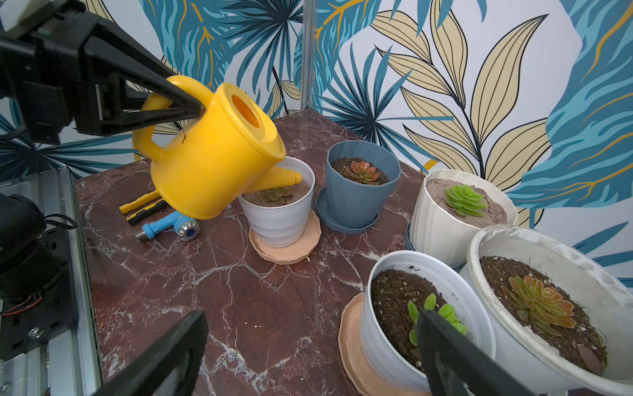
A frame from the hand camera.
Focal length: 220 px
Horizontal alignment with the yellow watering can seen at (218, 160) requires moving which way, left or right? left
Closer to the TCP: the white pot seen at (385, 360) or the brownish-green succulent seen at (361, 172)? the white pot
what's the forward distance to the yellow watering can seen at (218, 160) from the fingertips along the tool axis 14.7 cm
